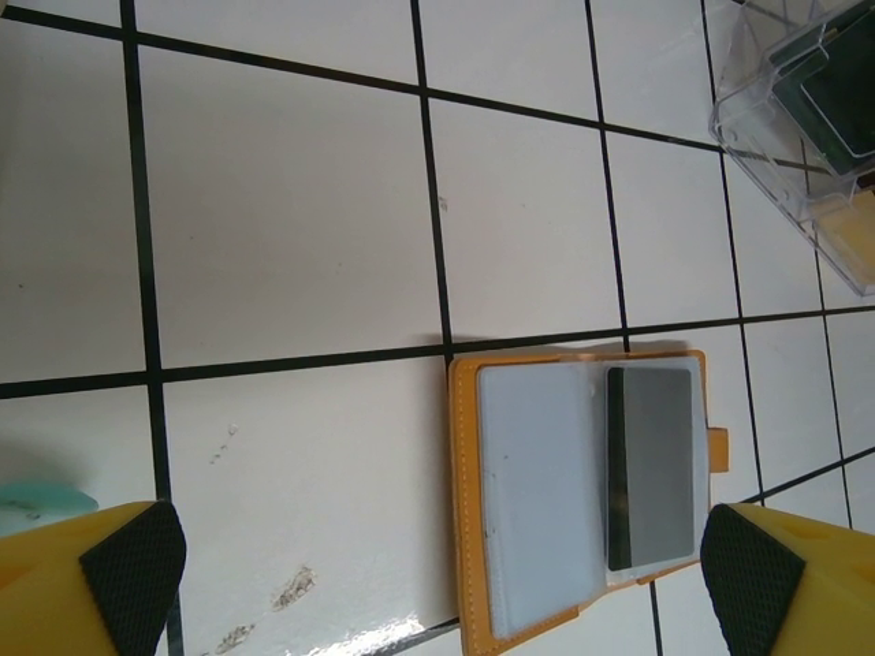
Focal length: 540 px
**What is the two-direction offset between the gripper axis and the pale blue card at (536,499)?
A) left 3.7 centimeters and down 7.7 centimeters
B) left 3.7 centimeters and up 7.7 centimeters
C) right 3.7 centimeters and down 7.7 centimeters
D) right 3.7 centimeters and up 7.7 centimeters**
C) right 3.7 centimeters and down 7.7 centimeters

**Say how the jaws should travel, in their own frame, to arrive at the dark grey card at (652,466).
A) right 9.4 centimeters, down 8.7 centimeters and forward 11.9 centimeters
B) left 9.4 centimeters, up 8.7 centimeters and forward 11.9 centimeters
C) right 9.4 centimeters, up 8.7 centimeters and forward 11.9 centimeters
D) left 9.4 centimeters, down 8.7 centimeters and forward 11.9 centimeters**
A) right 9.4 centimeters, down 8.7 centimeters and forward 11.9 centimeters

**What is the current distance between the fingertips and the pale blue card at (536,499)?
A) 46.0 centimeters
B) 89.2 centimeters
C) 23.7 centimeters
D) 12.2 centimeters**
D) 12.2 centimeters

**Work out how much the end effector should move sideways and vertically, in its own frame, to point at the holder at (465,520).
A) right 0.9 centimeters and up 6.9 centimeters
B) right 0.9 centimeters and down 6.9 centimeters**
B) right 0.9 centimeters and down 6.9 centimeters

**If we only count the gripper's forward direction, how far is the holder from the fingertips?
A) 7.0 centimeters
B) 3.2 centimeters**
A) 7.0 centimeters

